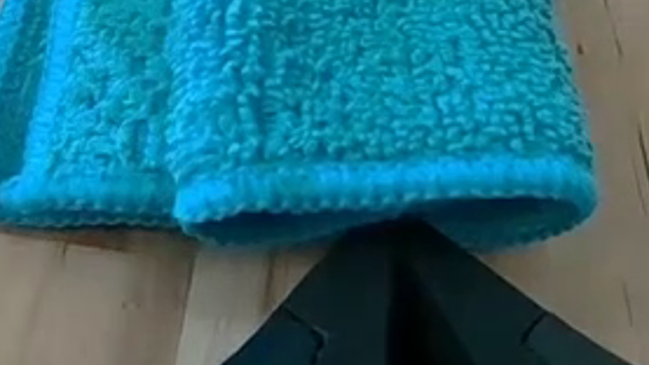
Give me the range from the camera to point (329,146). I need it in cm.
Answer: around 9 cm
Give me the range from the camera to the teal towel seen at (329,24). I need it in cm.
Answer: around 10 cm
Give me the range from the camera to point (132,22). I need it in cm.
Answer: around 11 cm
Give me the range from the camera to point (474,188). I need it in cm.
Answer: around 9 cm
Give me the range from the camera to point (125,190). I need it in cm.
Answer: around 10 cm
Give me the range from the camera to point (315,214). I need it in cm.
Answer: around 10 cm
What's the camera depth reading for point (19,214) (cm)?
Answer: around 11 cm
